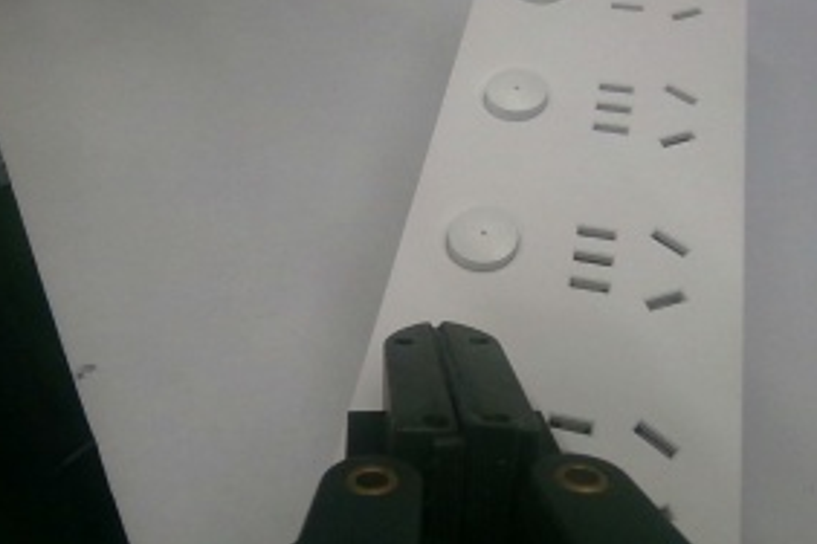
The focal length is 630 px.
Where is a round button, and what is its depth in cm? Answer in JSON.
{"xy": [479, 235], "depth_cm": 12.8}
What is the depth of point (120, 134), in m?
0.198
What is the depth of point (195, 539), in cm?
13.7
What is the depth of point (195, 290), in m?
0.168
